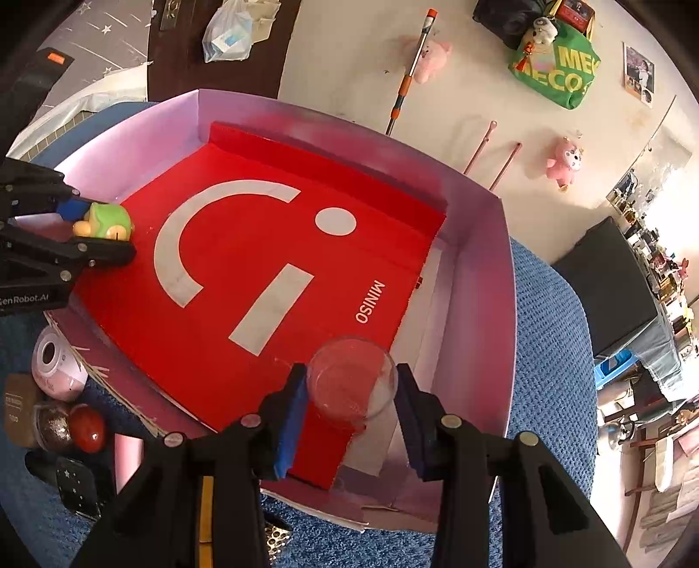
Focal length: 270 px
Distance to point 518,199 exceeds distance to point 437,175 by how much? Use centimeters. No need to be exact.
That's about 87 cm.

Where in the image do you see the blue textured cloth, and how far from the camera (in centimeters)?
550,349, 21 cm

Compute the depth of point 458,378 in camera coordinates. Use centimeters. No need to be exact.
13 cm from the camera.

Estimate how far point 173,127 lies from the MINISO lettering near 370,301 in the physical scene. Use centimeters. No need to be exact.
roughly 26 cm

